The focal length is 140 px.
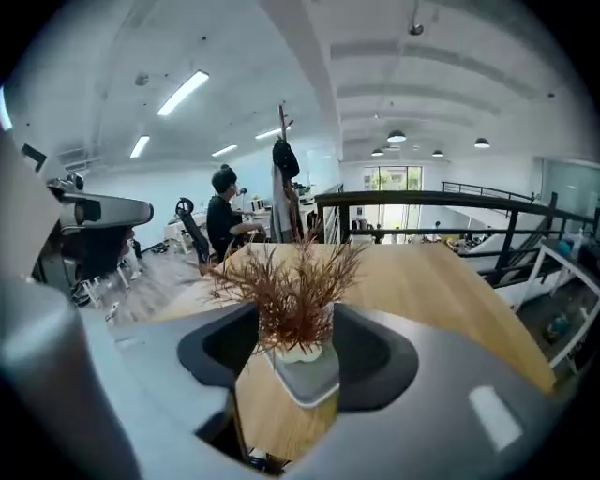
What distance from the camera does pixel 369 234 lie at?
0.85m

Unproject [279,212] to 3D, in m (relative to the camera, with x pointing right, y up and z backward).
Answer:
(-0.149, 0.189, -1.115)

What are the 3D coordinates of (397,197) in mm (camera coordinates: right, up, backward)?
(551, 216, -688)

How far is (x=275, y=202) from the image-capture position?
1.11 m

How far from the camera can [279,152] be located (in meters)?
0.89

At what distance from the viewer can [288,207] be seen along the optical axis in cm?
111.4

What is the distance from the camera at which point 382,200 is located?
71.9 cm

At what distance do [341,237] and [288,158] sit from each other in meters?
0.64

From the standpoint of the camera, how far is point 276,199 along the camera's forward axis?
43.20 inches

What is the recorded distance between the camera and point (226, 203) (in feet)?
3.97

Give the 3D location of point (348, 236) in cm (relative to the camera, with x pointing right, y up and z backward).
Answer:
(31.5, -0.4, -87.2)

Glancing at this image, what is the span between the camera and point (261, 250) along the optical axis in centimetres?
77.8

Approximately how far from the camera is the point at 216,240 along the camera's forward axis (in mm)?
1176
